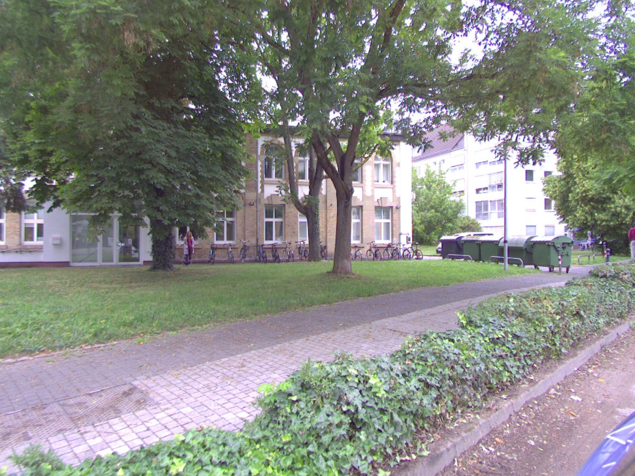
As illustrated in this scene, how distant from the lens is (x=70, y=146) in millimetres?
9080

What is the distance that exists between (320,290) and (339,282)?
4.37 feet

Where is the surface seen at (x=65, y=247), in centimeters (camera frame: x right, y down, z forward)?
(-1198, 46, 1901)

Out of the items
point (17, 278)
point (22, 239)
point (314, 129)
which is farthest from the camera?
point (22, 239)

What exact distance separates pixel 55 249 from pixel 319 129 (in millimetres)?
19075

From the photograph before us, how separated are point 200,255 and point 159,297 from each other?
14925 mm

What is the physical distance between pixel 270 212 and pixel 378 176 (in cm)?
751

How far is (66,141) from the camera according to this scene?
911 centimetres

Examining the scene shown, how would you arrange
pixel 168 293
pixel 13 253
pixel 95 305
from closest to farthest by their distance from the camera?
pixel 95 305
pixel 168 293
pixel 13 253

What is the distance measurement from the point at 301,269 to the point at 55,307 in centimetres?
878

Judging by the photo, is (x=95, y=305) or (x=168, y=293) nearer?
(x=95, y=305)

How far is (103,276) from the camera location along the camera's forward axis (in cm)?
1357

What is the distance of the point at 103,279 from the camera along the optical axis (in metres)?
12.1

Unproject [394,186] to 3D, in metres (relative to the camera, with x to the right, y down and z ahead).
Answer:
(4.87, -3.14, 27.01)

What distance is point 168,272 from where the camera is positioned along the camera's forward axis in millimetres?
14857

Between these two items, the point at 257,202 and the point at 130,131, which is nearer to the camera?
the point at 130,131

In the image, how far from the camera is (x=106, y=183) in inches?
357

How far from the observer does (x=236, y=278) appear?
11605 mm

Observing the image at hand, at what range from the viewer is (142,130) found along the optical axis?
9.34m

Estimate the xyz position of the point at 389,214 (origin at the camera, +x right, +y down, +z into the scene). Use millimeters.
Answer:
(4606, -1455, 27648)

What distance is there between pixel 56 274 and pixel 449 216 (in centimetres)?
3567

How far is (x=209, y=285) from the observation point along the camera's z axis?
34.0ft

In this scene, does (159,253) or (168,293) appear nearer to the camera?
(168,293)
